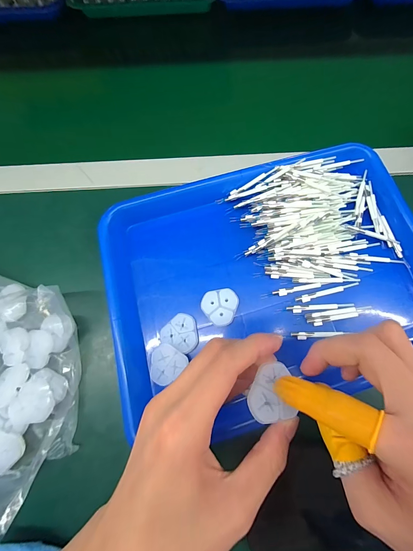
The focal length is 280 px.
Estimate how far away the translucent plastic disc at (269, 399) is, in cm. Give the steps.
Edges: (264, 363), (275, 423)
Actual size ≈ 4.1 cm
Size in the image = √((275 - 264)² + (423 - 363)²) = 61 px
Distance = focal length · actual size / size in the image = 280 · 4.1 / 61 = 18.8 cm
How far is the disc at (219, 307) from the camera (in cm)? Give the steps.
Edges: (219, 289), (219, 327)
Actual size ≈ 3.9 cm
Size in the image = 327 - 289 = 38 px
Distance = focal length · actual size / size in the image = 280 · 3.9 / 38 = 28.7 cm
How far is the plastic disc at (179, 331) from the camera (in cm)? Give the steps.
Edges: (183, 313), (183, 353)
Actual size ≈ 4.1 cm
Size in the image = 353 - 313 = 40 px
Distance = focal length · actual size / size in the image = 280 · 4.1 / 40 = 28.7 cm
